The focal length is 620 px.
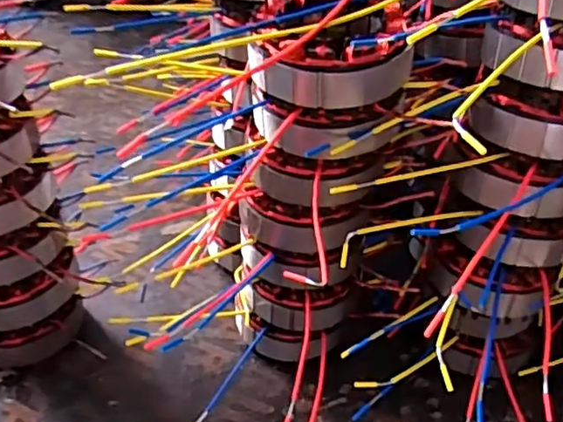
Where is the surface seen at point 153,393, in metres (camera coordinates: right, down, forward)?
(-0.092, 0.132, 0.451)

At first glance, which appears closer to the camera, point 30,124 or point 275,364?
point 30,124

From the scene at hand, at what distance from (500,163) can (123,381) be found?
305mm

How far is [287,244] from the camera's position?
408 mm

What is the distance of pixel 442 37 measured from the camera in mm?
436

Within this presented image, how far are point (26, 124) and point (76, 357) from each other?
0.188m

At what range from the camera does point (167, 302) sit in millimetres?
518

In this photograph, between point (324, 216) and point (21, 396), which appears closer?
point (324, 216)

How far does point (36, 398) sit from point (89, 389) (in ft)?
0.116

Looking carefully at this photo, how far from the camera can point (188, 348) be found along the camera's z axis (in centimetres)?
47.9

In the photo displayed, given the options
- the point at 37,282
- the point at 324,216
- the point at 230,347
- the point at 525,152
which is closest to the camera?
the point at 525,152

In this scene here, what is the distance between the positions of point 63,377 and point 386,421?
23.7 centimetres

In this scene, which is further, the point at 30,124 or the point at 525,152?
the point at 30,124

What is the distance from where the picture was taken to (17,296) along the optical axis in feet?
1.374

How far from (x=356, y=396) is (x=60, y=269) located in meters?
0.228

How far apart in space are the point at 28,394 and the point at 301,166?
26.1cm

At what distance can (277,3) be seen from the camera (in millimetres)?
335

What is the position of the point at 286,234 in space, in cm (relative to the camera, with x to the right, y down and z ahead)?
(0.4, 1.5, 40.8)

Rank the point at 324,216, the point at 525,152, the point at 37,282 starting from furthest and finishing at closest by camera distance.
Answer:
1. the point at 37,282
2. the point at 324,216
3. the point at 525,152

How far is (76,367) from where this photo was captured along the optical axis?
0.469 m

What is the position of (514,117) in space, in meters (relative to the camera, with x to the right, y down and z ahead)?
(0.130, -0.052, 0.340)

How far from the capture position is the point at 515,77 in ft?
1.070

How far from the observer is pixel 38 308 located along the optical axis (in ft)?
1.424
